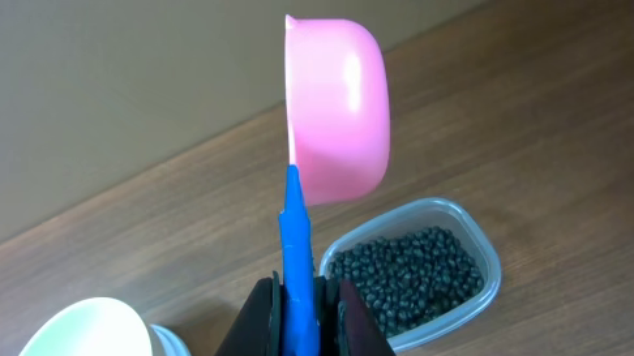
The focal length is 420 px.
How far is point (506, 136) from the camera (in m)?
0.52
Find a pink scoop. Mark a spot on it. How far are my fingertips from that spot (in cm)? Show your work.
Where the fingertips would meet: at (307, 300), depth ≈ 9.5 cm
Pink scoop: at (334, 69), depth ≈ 13.3 cm
Ahead = object depth - fingertip depth = 13.3 - 9.5 = 3.8 cm
Right of the fingertips ≈ 0.8 cm
Down from the fingertips ≈ -5.9 cm
Total distance = sqrt(ahead^2 + right^2 + down^2) = sqrt(3.8^2 + 0.8^2 + (-5.9)^2) = 7.1 cm
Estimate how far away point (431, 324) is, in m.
0.36
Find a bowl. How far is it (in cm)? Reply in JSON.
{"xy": [431, 211], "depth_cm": 43.1}
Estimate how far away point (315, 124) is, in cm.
13.3
